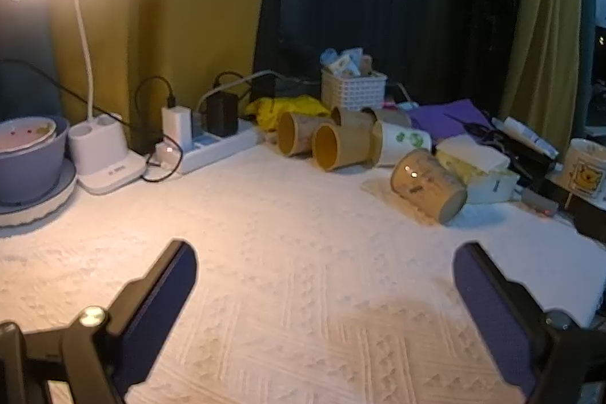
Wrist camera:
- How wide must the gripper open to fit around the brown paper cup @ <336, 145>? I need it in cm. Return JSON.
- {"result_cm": 6.0}
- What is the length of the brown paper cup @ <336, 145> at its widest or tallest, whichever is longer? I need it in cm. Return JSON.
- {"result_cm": 8.8}
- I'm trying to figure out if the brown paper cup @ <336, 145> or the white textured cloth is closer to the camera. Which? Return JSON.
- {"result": "white textured cloth"}
